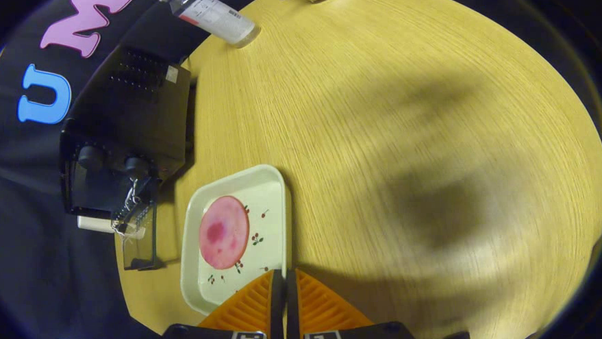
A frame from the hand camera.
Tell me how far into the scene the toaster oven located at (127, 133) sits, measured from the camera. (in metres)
It's about 0.215 metres away.
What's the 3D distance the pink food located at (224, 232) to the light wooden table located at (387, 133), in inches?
Roughly 7.5 inches.
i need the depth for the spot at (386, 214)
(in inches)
The camera is 5.8 inches from the spot at (386, 214).
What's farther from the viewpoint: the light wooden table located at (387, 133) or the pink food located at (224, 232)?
It would be the pink food.
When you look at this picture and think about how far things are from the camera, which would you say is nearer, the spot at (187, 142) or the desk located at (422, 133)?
The desk located at (422, 133), I think.
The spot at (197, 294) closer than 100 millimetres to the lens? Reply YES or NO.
NO
